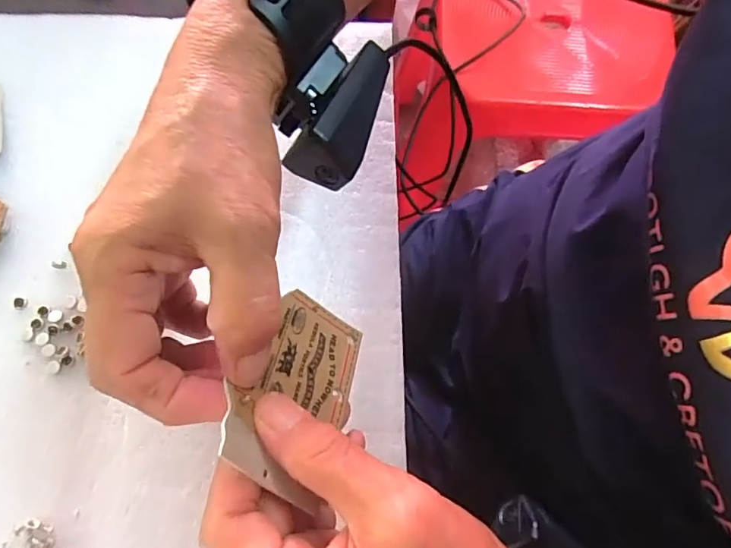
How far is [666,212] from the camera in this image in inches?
8.98

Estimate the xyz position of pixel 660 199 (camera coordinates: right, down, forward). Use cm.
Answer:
(13.1, -3.3, 23.1)

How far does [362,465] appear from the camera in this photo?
0.555 feet

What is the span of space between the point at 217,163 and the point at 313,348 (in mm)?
92

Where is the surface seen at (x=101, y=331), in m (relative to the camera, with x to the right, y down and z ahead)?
(-0.084, 0.018, 0.159)

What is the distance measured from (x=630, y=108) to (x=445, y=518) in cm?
64.9

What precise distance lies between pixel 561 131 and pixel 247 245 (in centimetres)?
62.6

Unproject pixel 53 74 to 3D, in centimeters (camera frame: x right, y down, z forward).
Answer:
(-19.0, -12.1, 30.2)

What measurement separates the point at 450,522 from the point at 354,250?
0.155m

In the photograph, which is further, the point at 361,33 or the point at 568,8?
the point at 568,8

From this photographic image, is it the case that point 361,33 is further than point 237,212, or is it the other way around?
point 361,33

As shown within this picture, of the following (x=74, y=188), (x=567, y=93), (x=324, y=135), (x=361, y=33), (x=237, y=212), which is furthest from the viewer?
(x=567, y=93)

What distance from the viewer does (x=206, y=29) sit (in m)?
0.174

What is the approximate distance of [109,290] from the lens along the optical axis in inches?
6.25

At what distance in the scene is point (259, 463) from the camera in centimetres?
17.9

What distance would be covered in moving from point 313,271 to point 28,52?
0.225 m

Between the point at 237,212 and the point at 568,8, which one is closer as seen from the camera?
the point at 237,212

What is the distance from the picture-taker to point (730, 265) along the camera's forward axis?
0.639 ft

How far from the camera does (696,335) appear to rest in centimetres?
20.9

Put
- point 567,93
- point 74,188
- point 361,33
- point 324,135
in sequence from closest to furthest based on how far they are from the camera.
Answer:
point 324,135, point 74,188, point 361,33, point 567,93

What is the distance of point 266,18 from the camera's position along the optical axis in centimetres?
18.2

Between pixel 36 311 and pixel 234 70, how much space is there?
0.586 ft

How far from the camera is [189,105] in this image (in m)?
0.165
